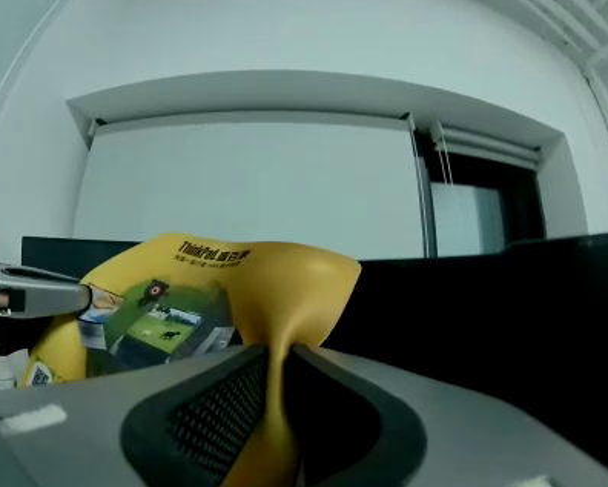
**Question:** which one closer to camera, pixel (142, 381) or pixel (366, 257)?
**Answer:** pixel (142, 381)

**Question:** Is pixel (94, 318) located more distant from the camera compared to pixel (174, 69)?
**Answer:** No

**Question:** Estimate the true distance between pixel (366, 257) and pixel (464, 94). (Unit: inches) Roughly is fine. Number only.
**Answer:** 26

